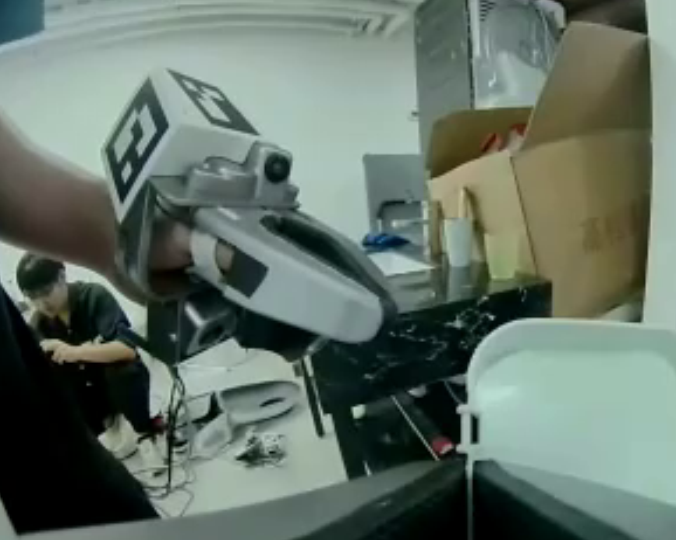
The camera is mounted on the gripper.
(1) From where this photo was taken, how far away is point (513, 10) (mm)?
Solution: 1192 mm
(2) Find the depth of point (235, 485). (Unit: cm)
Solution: 144.9 cm
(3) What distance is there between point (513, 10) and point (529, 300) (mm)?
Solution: 1342 mm
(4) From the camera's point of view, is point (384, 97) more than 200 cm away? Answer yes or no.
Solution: yes
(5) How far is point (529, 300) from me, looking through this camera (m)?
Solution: 0.638 m
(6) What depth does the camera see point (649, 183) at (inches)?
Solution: 27.5 in
